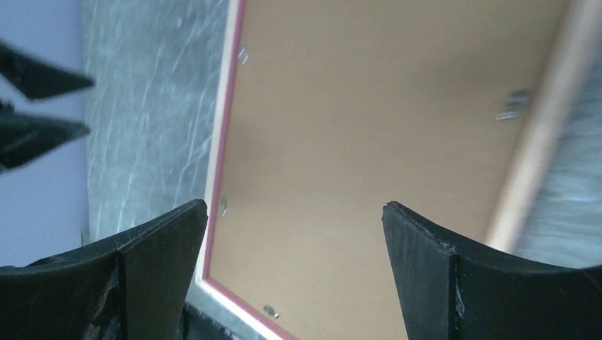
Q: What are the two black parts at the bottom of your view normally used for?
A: Gripping and holding objects
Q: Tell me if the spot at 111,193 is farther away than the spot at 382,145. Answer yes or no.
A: Yes
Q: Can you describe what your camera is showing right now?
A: A tilted view past two black gripper fingers shows a flat tan panel with a raised border and small shiny metal pieces near its edges, resting on a grey mottled surface.
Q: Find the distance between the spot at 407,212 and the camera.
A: About 12.1 cm
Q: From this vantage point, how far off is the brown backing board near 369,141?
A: About 29.7 cm
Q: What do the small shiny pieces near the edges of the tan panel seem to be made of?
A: Metal
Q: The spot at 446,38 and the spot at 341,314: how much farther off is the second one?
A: About 8.2 cm
